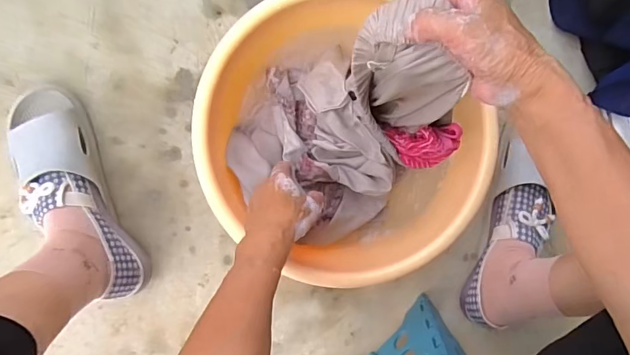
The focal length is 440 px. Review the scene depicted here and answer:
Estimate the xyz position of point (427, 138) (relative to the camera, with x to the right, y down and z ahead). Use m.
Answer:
(0.133, -0.045, 0.509)

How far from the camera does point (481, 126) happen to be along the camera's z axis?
1.771 ft

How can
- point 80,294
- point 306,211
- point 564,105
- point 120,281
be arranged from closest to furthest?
1. point 564,105
2. point 306,211
3. point 80,294
4. point 120,281

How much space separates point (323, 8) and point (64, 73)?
395mm

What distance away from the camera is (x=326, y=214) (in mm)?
584

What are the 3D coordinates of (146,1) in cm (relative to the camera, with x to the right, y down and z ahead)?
(-23.6, -25.0, 66.8)

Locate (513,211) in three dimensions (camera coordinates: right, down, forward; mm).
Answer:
(278, 48, 595)

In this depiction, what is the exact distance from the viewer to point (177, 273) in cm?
68.5

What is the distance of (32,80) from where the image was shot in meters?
0.68

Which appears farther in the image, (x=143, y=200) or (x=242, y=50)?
(x=143, y=200)

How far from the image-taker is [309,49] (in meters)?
0.61

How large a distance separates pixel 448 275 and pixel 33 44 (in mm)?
700

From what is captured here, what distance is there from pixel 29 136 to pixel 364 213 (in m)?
0.46

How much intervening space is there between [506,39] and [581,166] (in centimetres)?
10.6

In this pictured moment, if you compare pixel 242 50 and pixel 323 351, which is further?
pixel 323 351

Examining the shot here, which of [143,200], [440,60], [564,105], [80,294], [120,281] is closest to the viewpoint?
[564,105]

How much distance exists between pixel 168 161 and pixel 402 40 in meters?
0.43

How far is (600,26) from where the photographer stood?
597 millimetres

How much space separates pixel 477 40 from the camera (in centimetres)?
32.3

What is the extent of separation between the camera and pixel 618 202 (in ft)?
0.90

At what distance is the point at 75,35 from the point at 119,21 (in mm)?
65

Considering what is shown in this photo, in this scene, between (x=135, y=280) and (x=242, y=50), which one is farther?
(x=135, y=280)

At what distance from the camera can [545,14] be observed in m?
0.66
